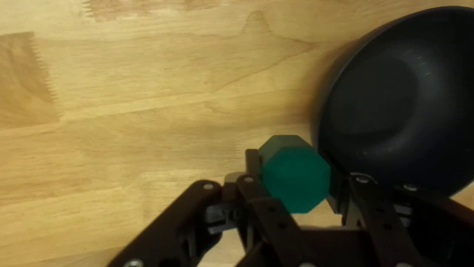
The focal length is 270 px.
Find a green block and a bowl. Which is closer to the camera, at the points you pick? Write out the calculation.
Green block: pixel (296, 179), depth ≈ 14.9 cm
Bowl: pixel (374, 96), depth ≈ 27.0 cm
Compare the depths: 14.9 < 27.0
Closer to the camera: green block
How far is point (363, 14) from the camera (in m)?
0.241
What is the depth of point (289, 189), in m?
0.151
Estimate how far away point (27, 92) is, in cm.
23.4
